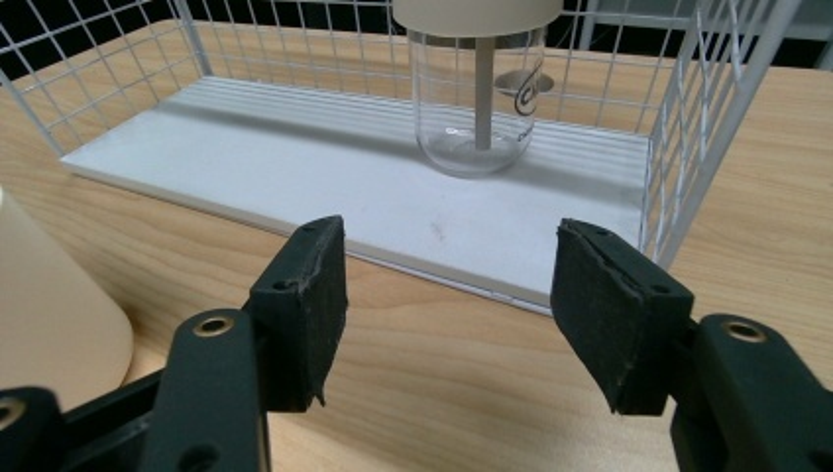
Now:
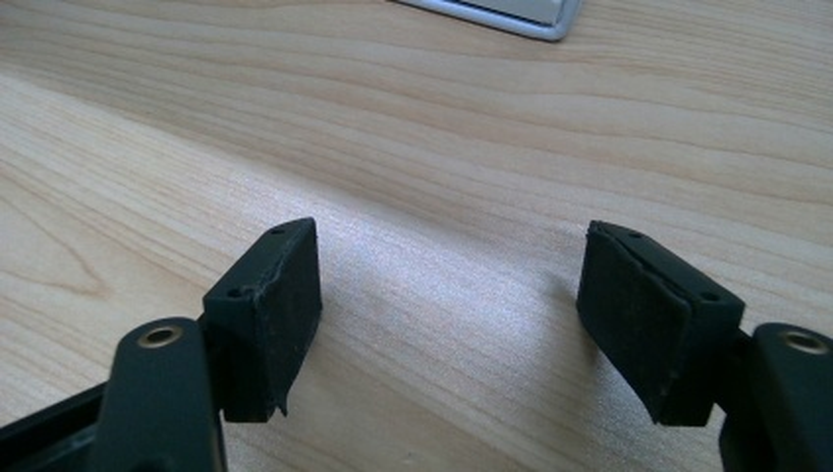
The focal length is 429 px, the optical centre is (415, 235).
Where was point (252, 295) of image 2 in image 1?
on the gripper
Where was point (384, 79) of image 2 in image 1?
[493, 379]
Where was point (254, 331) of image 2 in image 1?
on the gripper
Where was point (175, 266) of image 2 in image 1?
out of view
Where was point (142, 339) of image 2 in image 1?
on the gripper
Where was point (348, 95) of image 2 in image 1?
[467, 396]
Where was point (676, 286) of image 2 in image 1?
on the gripper
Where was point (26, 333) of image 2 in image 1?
out of view
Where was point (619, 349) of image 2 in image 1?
on the gripper
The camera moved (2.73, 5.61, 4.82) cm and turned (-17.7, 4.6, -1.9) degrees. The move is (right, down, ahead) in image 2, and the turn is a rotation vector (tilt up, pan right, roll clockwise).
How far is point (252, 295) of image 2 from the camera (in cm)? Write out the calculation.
Match in image 1: it moves with the camera, so can't triangulate
Depth ~ 6.3 cm
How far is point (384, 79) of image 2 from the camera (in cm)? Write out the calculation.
Match in image 1: (493, 379)
Lens distortion: small
With the camera's turn undone = (493, 379) rotated by (17.7, -4.6, 1.9) degrees = (452, 242)
Parallax in y = 242 - 79 = 163 px
Pixels from centre = 242 - 235 = 7 px
Depth = (focal length * move down - pixels from centre * move ahead) / parallax = (429 * 5.61 - 7 * 4.82) / 163 = (2406.69 - 33.74) / 163 = 2372.95 / 163 = 14.6 cm
